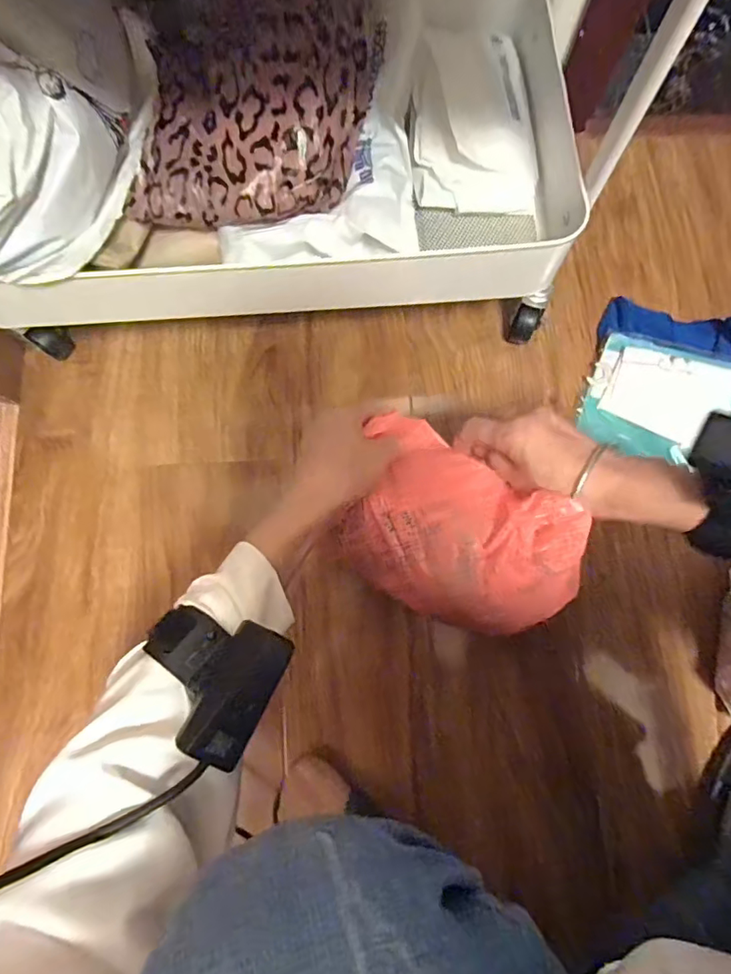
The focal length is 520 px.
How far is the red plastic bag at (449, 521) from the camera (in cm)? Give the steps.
Edges: (364, 429), (585, 550)
Actual size: about 18.2 cm
Size in pixels = sqrt((585 - 364)^2 + (550 - 429)^2) = 252 px
Depth = focal length * actual size / size in pixels = 520 * 18.2 / 252 = 37.6 cm
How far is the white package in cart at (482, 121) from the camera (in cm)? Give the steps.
Edges: (476, 32), (476, 214)
Actual size: about 17.4 cm
Size in pixels = 214 - 32 = 182 px
Depth = focal length * actual size / size in pixels = 520 * 17.4 / 182 = 49.7 cm
